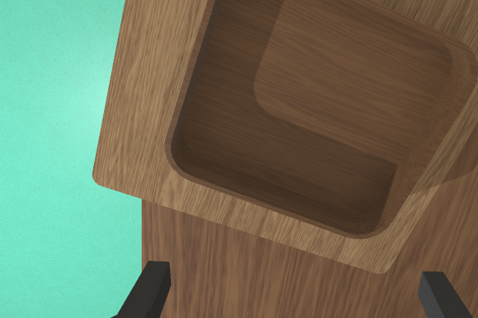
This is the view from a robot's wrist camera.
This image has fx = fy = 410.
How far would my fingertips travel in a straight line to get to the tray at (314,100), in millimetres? 254
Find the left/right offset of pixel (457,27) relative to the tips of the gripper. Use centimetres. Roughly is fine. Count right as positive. +15
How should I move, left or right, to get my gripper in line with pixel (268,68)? left
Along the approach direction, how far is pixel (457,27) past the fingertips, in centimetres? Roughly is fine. 25
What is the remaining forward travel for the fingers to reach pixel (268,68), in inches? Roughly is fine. 10
